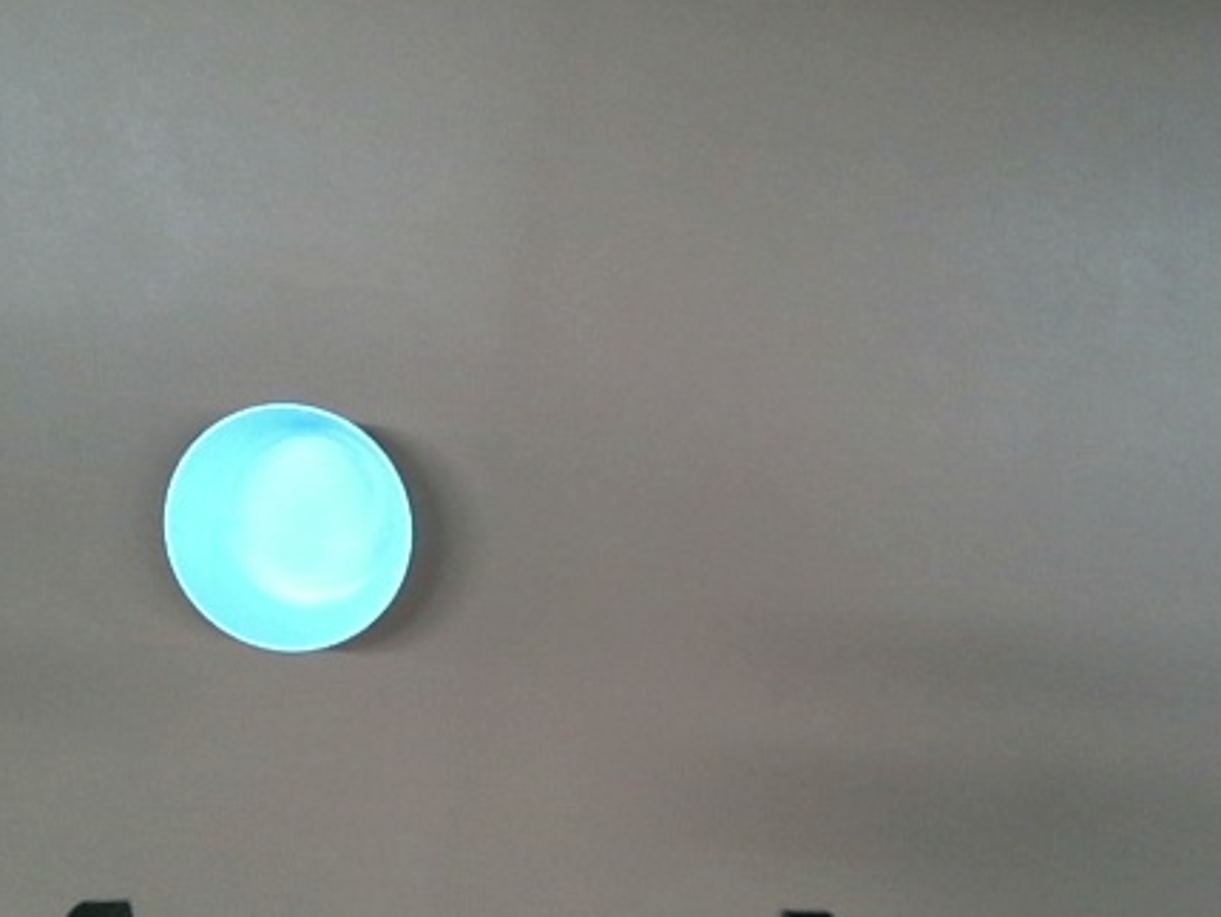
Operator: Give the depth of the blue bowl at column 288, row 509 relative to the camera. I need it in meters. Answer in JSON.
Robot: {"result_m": 0.559}
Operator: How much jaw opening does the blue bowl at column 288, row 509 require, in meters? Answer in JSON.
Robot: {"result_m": 0.119}
